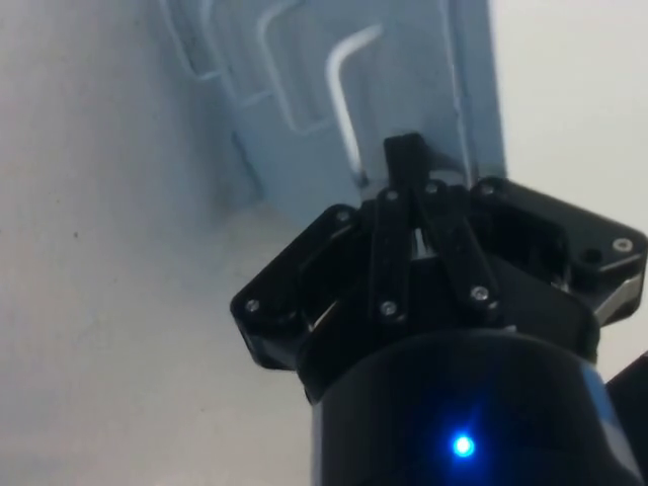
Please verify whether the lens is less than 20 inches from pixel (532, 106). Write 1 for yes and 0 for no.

1

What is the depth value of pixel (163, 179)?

21 inches from the camera.

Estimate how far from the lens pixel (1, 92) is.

About 17 inches from the camera.

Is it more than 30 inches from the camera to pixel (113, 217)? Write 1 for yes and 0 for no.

0

